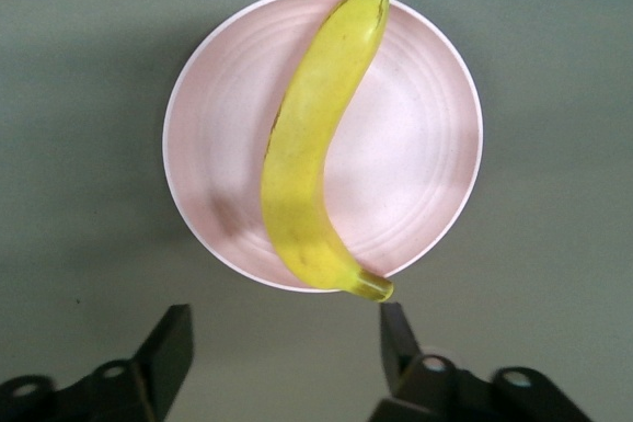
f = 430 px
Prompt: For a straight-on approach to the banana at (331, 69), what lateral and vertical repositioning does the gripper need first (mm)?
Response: 21 mm right; 102 mm up

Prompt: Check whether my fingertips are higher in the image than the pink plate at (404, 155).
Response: no

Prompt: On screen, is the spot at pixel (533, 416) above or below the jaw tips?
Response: below

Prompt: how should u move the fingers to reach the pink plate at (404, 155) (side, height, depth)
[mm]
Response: 71 mm right; 53 mm up; 120 mm forward

